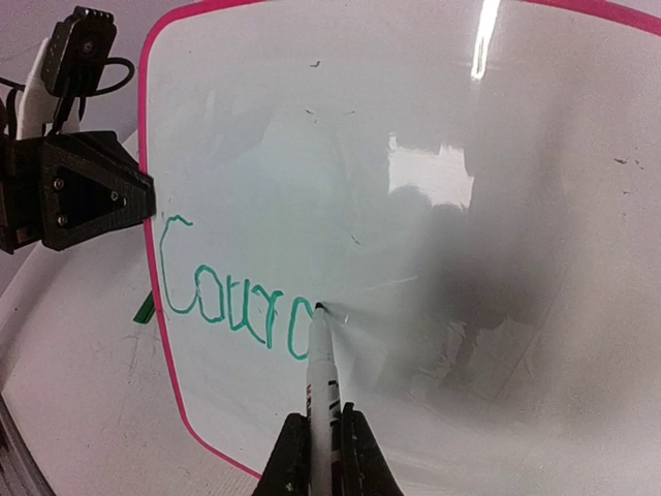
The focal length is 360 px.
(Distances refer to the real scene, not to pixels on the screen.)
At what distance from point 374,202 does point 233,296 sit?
3.23 inches

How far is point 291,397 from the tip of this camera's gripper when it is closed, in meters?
0.08

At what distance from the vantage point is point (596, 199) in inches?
3.38

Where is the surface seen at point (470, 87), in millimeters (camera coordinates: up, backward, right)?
(49, -93, 44)

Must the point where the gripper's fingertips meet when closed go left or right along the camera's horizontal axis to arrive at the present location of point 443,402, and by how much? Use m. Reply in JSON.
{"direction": "right", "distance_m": 0.047}

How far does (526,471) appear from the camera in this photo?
122 mm

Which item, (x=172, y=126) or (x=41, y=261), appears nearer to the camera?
(x=172, y=126)

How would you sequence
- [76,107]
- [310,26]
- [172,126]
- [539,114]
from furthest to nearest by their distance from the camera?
1. [76,107]
2. [172,126]
3. [310,26]
4. [539,114]

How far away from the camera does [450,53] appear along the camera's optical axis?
9.2cm

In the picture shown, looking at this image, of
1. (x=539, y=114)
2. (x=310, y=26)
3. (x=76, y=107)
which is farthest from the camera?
(x=76, y=107)

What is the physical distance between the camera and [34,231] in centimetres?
17.2

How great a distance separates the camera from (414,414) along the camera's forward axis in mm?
139

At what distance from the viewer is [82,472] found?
0.26 metres

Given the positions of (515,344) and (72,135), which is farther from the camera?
(72,135)

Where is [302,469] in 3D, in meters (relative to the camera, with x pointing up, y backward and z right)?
(-0.050, -0.070, -0.005)

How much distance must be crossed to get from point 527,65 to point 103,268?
19.25 inches

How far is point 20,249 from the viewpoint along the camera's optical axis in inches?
18.72

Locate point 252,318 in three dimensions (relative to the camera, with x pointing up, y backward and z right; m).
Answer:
(-0.032, -0.161, -0.033)

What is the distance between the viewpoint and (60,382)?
32.8cm

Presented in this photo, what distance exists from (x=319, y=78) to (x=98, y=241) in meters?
0.47

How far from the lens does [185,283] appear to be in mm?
175

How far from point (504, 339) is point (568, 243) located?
0.04 meters

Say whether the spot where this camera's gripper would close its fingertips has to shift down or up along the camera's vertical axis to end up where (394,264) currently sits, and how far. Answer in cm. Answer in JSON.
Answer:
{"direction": "up", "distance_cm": 4.6}

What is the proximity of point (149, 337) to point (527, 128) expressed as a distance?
0.37 metres

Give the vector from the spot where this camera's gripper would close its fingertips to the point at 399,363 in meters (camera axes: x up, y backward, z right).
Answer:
(0.006, -0.040, 0.028)

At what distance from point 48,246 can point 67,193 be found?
38 mm

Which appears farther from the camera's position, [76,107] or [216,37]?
[76,107]
